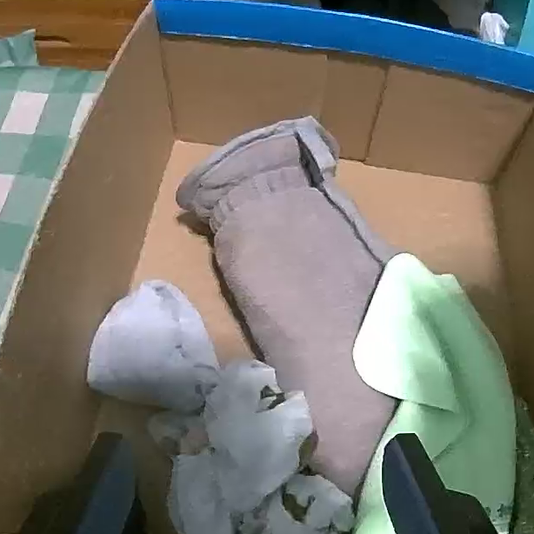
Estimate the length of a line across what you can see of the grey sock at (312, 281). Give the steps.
Physical size: about 15.3 cm
Edges: (239, 137), (385, 426)
Size in the image = sqrt((385 - 239)^2 + (426 - 137)^2) = 324 px
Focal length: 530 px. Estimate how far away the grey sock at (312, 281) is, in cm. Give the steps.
Distance = focal length * physical size / size in the image = 530 * 15.3 / 324 = 25.0 cm
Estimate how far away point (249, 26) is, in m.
0.25
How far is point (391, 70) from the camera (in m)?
0.26
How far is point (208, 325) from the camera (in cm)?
28.4
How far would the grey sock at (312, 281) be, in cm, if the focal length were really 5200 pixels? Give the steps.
Distance = focal length * physical size / size in the image = 5200 * 15.3 / 324 = 245.6 cm
